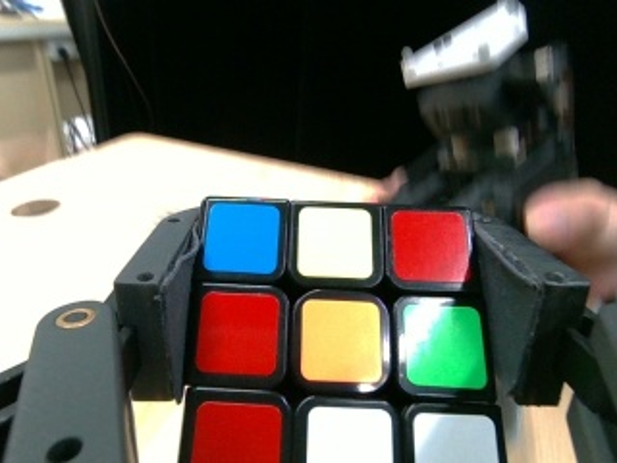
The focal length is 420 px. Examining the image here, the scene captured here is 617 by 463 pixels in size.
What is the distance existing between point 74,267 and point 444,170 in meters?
0.29

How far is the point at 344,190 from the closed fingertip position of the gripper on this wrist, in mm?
413

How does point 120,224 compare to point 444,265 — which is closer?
point 444,265

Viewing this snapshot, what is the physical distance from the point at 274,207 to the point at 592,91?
3.374 ft

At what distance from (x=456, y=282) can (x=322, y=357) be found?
0.102 feet

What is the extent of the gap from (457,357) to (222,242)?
5.4cm

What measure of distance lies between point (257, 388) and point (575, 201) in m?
0.17

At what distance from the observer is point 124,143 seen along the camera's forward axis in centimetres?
60.8

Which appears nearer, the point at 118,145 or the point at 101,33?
the point at 118,145

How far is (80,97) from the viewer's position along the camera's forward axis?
1789mm

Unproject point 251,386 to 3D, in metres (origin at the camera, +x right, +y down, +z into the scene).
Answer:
(-0.011, 0.031, 0.082)

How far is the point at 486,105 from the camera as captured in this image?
200 mm

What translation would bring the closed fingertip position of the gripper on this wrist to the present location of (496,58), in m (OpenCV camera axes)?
(0.081, -0.079, 0.080)

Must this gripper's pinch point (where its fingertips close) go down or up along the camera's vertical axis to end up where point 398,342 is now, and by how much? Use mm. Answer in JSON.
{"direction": "down", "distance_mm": 20}

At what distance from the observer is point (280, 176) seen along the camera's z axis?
54.2 cm

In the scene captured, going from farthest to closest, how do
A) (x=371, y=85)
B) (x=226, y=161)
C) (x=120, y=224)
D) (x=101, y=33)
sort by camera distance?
1. (x=101, y=33)
2. (x=371, y=85)
3. (x=226, y=161)
4. (x=120, y=224)

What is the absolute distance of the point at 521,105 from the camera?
0.673 ft

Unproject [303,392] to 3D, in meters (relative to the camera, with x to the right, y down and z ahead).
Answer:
(-0.001, 0.032, 0.082)

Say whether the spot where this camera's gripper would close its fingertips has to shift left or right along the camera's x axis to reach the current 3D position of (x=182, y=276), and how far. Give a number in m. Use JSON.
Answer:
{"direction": "left", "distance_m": 0.028}

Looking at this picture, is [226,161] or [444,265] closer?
[444,265]

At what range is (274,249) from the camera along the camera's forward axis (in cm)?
9.2

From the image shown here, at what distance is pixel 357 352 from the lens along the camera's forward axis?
83 millimetres

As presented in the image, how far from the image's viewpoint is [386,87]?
43.74 inches

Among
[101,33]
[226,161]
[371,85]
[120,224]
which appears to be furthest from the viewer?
[101,33]

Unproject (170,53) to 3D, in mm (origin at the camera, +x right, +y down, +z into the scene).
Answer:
(-449, -580, 1334)

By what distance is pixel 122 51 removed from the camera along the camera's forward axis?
53.64 inches

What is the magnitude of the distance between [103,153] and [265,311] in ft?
1.86
